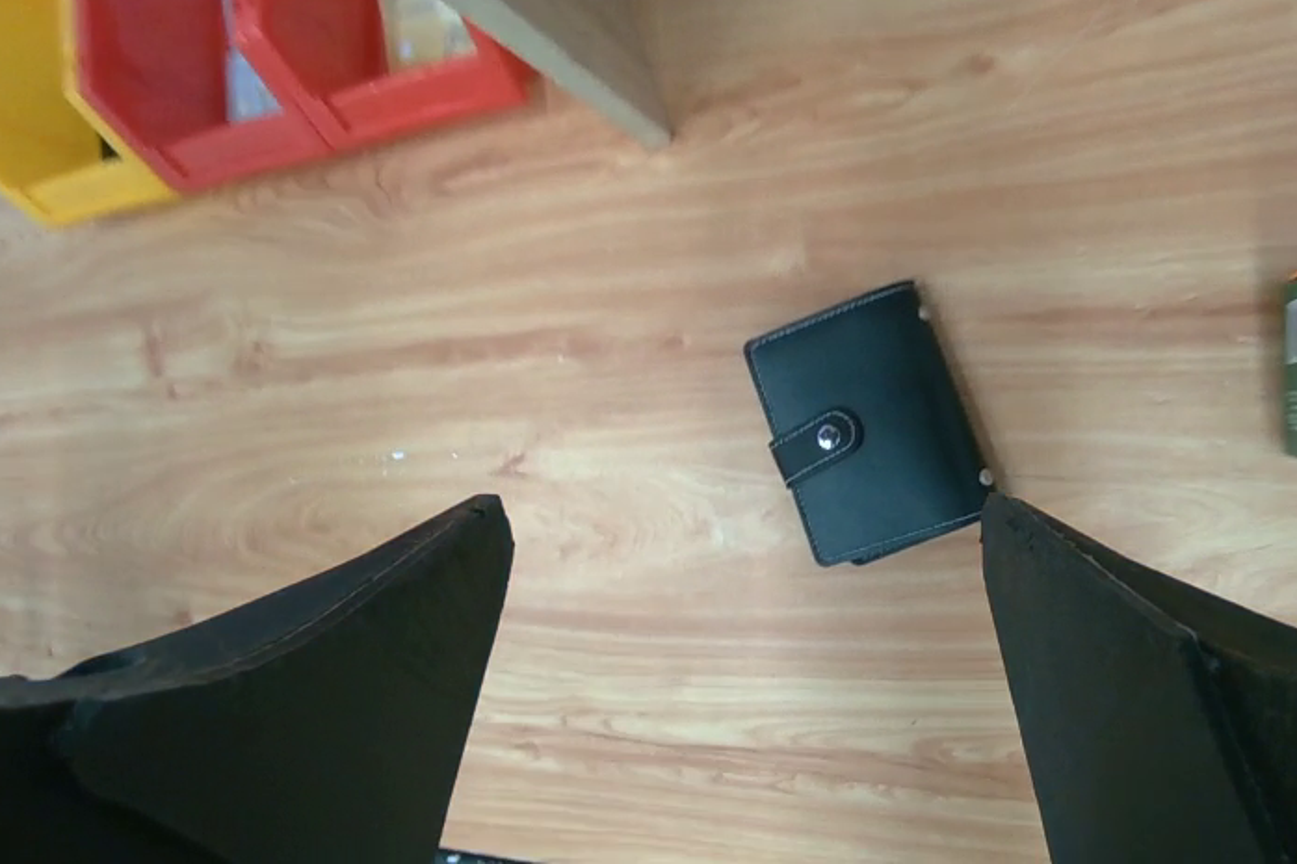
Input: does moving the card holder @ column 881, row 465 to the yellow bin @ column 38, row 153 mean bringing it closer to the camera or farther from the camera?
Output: Farther.
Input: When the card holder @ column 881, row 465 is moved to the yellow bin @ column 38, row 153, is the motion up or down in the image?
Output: Up.
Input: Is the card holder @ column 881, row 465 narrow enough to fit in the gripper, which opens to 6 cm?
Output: No.
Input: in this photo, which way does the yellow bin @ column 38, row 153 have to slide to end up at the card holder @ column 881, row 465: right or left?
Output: Right.
